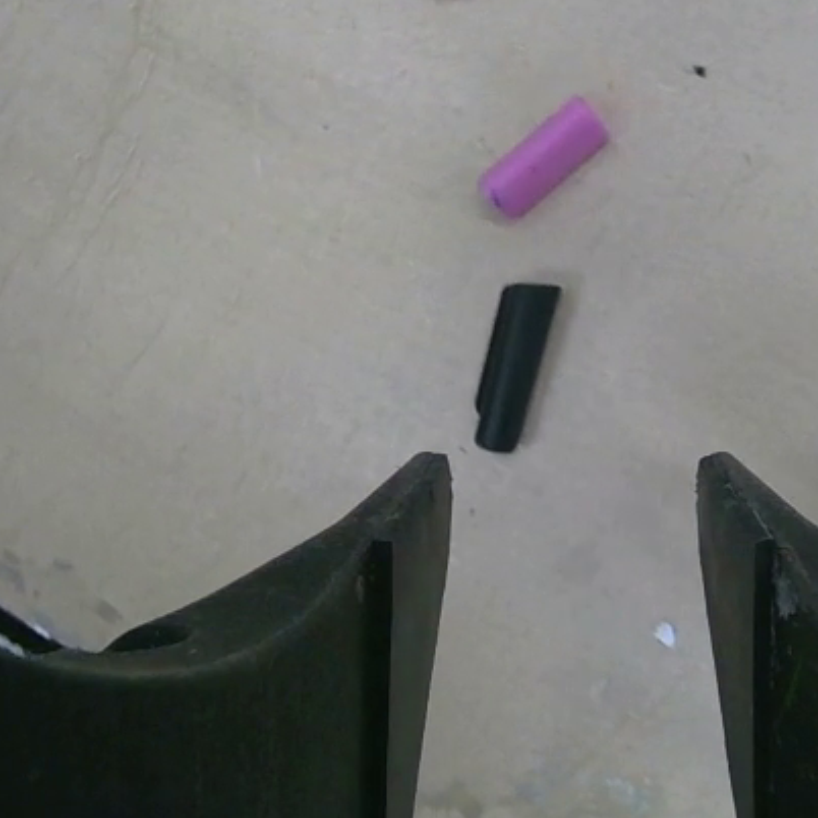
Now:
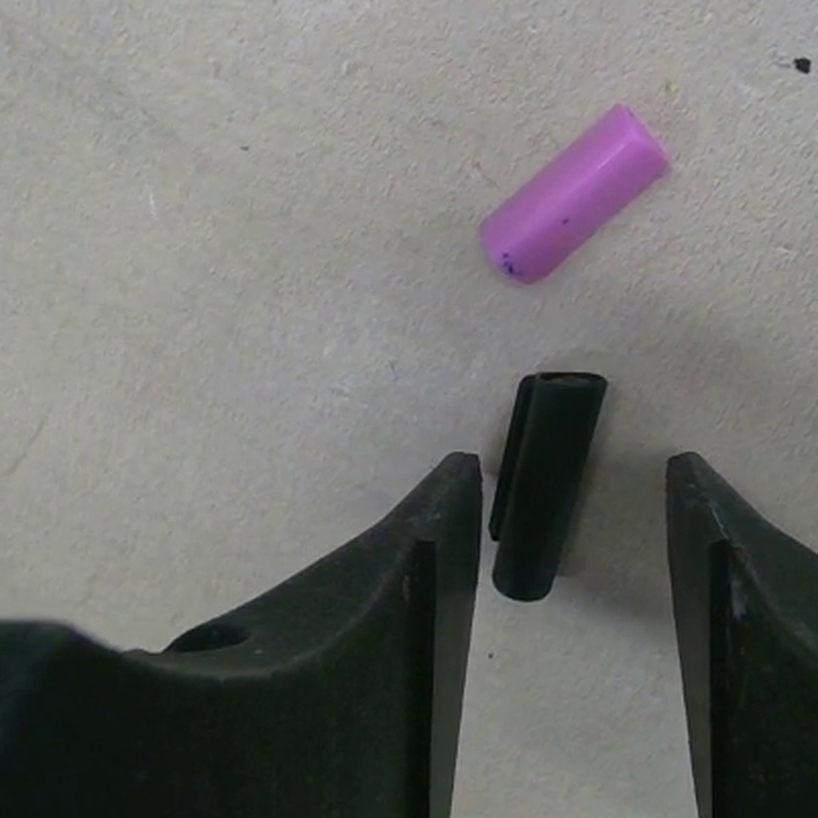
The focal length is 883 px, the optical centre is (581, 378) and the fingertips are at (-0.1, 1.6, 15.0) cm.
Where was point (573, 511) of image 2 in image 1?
[539, 390]
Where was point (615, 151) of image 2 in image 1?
[572, 120]
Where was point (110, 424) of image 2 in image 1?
[209, 327]
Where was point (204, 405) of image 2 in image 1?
[278, 313]
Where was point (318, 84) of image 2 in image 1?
[378, 84]
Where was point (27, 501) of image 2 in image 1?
[141, 388]
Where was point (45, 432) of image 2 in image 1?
[162, 334]
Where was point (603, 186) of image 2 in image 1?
[564, 145]
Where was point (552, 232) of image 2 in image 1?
[527, 177]
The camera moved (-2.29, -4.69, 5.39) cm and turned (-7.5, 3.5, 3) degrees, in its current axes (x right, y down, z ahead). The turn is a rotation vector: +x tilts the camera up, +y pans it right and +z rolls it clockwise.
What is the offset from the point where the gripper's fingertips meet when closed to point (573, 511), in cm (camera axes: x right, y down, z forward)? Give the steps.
In image 1: (539, 390)
Lens distortion: small
With the camera's turn undone = (539, 390) rotated by (7.5, -3.5, -3) degrees = (482, 277)
Shift in y = 277 - 511 = -234 px
Pixels from centre = 277 - 378 = -101 px
Depth = (focal length · move down - pixels from centre · move ahead) / shift = (883 · (-4.69) - (-101) · 5.39) / (-234) = (-4141.27 - (-544.39)) / (-234) = -3596.88 / (-234) = 15.4 cm
Right of the camera = (x - centre x) · depth / focal length = (573 - 581) · 15.4 / 883 = -0.1 cm
Down from the camera = (y - centre y) · depth / focal length = (511 - 378) · 15.4 / 883 = 2.3 cm
From the fingertips = (right, down, depth) - fingertips = (-0.1, 2.3, 15.4) - (-0.1, 1.6, 15.0) = (0.0, 0.7, 0.4) cm
Between the fingers? yes
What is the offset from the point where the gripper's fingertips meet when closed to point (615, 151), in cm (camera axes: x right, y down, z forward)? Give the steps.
In image 1: (572, 120)
Lens distortion: small
With the camera's turn undone = (572, 120) rotated by (7.5, -3.5, -3) degrees = (499, -10)
Shift in y = -10 - 151 = -161 px
Pixels from centre = -10 - 378 = -388 px
Depth = (focal length · move down - pixels from centre · move ahead) / shift = (883 · (-4.69) - (-388) · 5.39) / (-161) = (-4141.27 - (-2091.32)) / (-161) = -2049.95 / (-161) = 12.7 cm
Right of the camera = (x - centre x) · depth / focal length = (615 - 581) · 12.7 / 883 = 0.5 cm
Down from the camera = (y - centre y) · depth / focal length = (151 - 378) · 12.7 / 883 = -3.3 cm
From the fingertips = (right, down, depth) - fingertips = (0.5, -3.3, 12.7) - (-0.1, 1.6, 15.0) = (0.6, -4.9, -2.3) cm
Between the fingers? no
